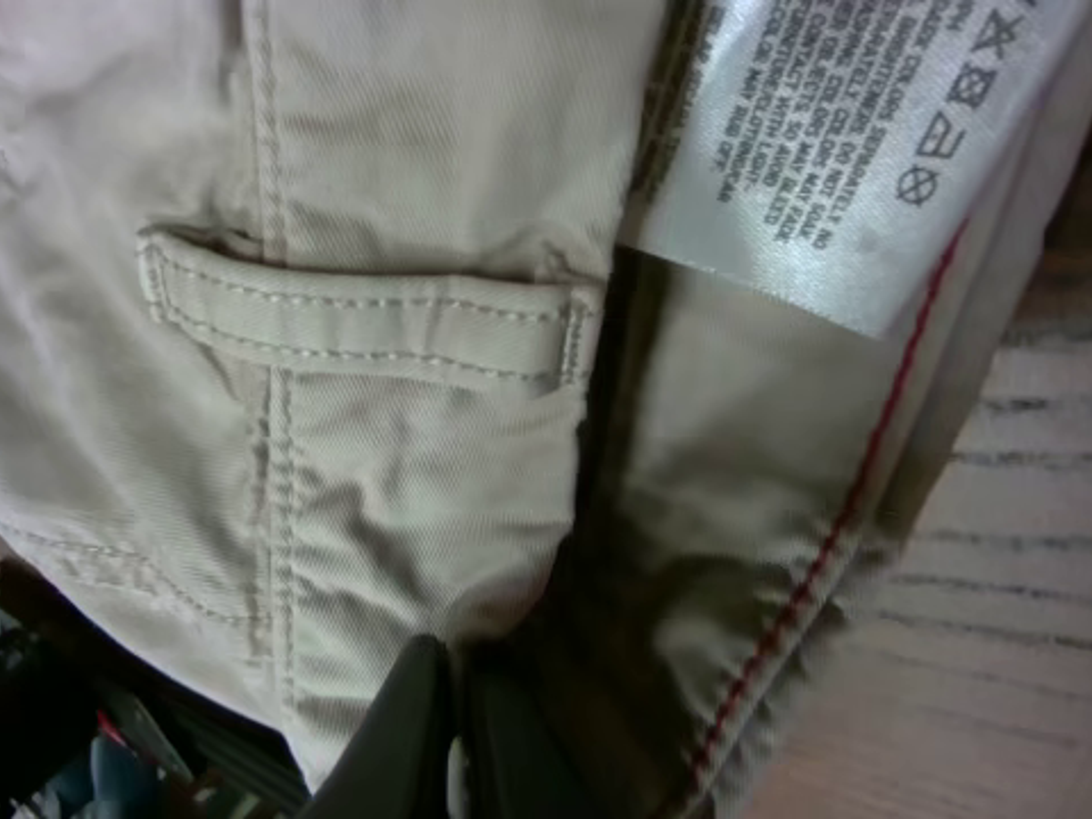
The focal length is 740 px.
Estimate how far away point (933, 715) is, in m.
0.12
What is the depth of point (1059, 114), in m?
0.07
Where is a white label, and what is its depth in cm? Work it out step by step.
Position in the image: (838, 105)
Edge pixels: (663, 49), (989, 171)
Size in the image = sqrt((989 - 663)^2 + (171 - 49)^2) = 348 px
Physical size: about 3.2 cm
Depth = focal length * physical size / size in the image = 740 * 3.2 / 348 = 6.8 cm
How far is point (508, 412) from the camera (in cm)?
9.6
